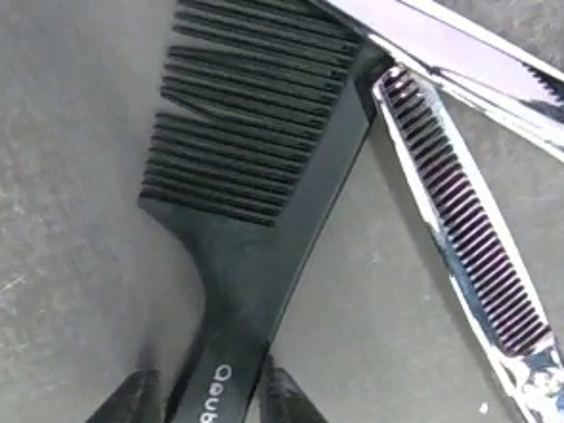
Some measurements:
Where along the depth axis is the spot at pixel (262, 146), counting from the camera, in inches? 5.1 in
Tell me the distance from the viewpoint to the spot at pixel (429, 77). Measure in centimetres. 12.5 cm
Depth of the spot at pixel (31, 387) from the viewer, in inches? 5.6 in
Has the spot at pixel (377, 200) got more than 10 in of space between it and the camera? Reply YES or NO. NO
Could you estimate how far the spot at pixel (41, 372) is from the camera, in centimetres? 14.2 cm
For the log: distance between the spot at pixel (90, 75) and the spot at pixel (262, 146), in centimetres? 3.1 cm
